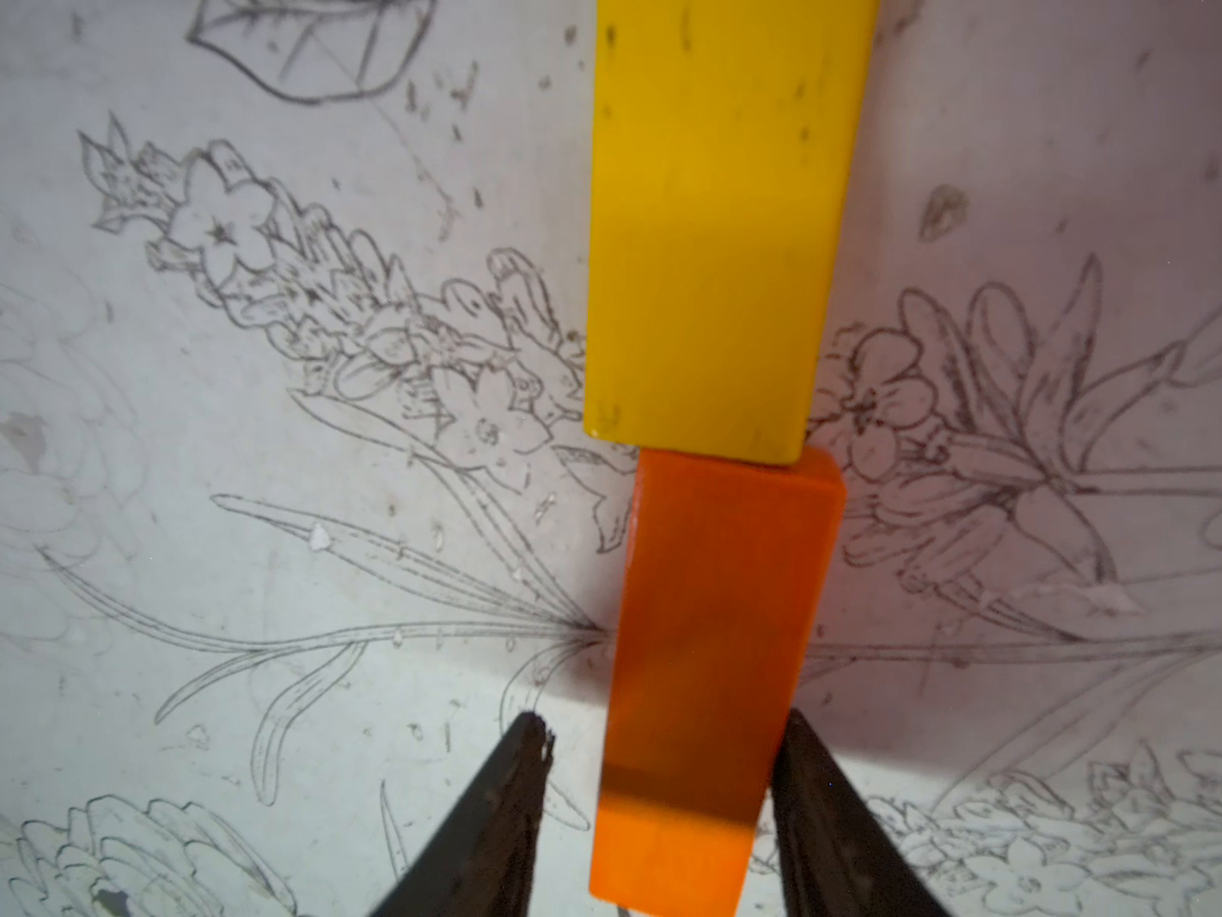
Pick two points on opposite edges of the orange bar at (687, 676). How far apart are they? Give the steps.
True size ≈ 2.9 cm
Edges: (613, 667), (794, 689)
Size in the image = √((794 - 613)² + (689 - 667)²) = 182 px
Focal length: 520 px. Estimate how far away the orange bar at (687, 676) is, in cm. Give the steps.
Distance = focal length × true size / size in the image = 520 × 2.9 / 182 = 8.3 cm
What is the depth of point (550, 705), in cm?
11.0
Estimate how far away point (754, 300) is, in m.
0.065
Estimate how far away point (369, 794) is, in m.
0.127
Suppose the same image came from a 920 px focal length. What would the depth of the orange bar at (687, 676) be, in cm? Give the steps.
Distance = focal length × true size / size in the image = 920 × 2.9 / 182 = 14.7 cm
